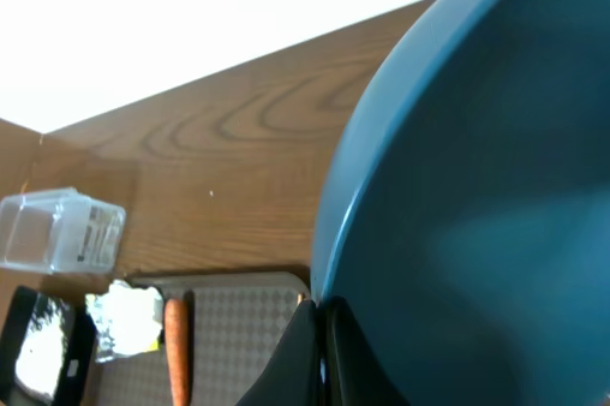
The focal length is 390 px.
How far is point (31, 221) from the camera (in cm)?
78.4
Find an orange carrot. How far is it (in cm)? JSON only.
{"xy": [177, 329], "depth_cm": 48.6}
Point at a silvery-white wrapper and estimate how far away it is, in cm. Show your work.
Position in the image: (124, 310)
Opposite edges: (119, 280), (134, 354)
Size in pixels = √((134 - 119)² + (354 - 280)²) = 76 px
Actual size ≈ 10.9 cm
Distance = focal length × actual size / size in pixels = 390 × 10.9 / 76 = 55.9 cm
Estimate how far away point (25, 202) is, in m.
0.760
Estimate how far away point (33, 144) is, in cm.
102.8
